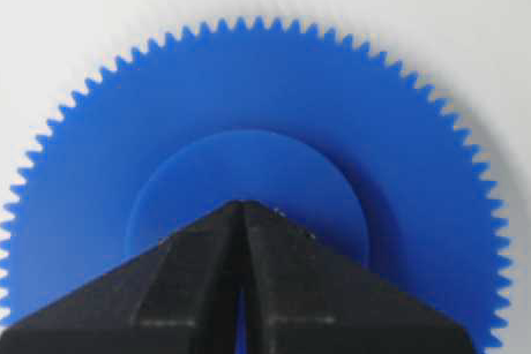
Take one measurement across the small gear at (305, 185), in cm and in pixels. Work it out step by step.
Actual size ≈ 10.8 cm
Edges: (31, 161), (500, 203)
Size in the image = √((500 - 31)² + (203 - 161)²) = 471 px
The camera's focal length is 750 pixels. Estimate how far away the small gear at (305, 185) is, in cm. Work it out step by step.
Distance from the camera = focal length × actual size / size in the image = 750 × 10.8 / 471 = 17.2 cm
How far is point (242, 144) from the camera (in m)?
0.167
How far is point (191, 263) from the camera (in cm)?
10.8
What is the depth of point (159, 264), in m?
0.109
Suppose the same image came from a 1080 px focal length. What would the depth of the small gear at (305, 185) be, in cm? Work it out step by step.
Distance from the camera = focal length × actual size / size in the image = 1080 × 10.8 / 471 = 24.8 cm
